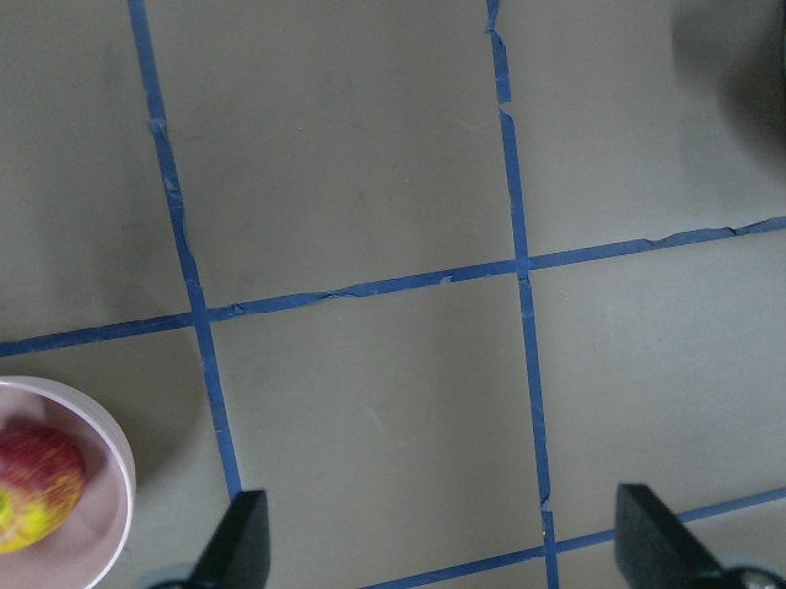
- Where do I need to move, side to side and up and down, to be pointing at the bowl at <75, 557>?
- The end effector points straight at the bowl after shifting 22.8cm to the left and 13.9cm down.
- The apple — how far ahead of the fingertips along the approach axis?
- Projected onto the approach axis, the distance from the fingertips to the apple comes to 18.7cm.
- How much more forward travel do the fingers need to be level with the bowl?
- Along where the gripper points, the separation between its tips and the bowl is 20.9cm.
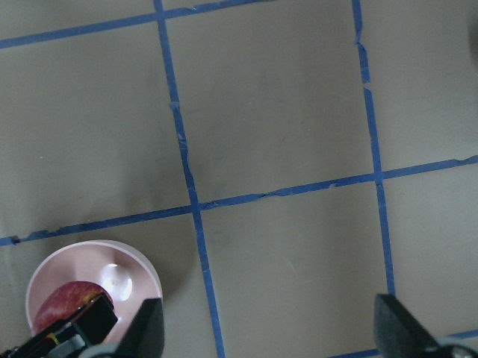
- The small red apple — how far ahead of the fingertips along the approach axis?
- Projected onto the approach axis, the distance from the fingertips to the small red apple comes to 19.8cm.
- How much more forward travel do the fingers need to be level with the pink plate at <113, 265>?
- Along where the gripper points, the separation between its tips and the pink plate is 27.5cm.
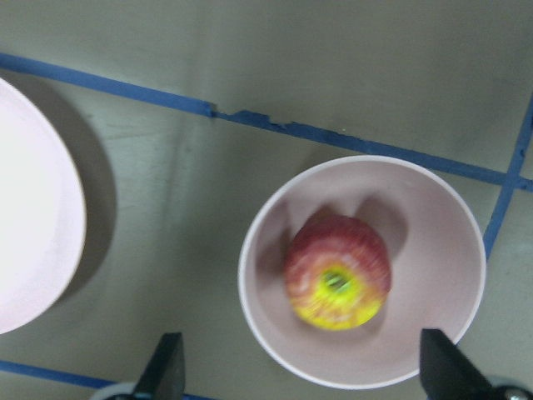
- The apple — how far ahead of the fingertips along the approach axis?
- Projected onto the approach axis, the distance from the fingertips to the apple comes to 8.5cm.
- How much more forward travel do the fingers need to be level with the bowl at <426, 225>?
- Along where the gripper points, the separation between its tips and the bowl at <426, 225> is 11.3cm.
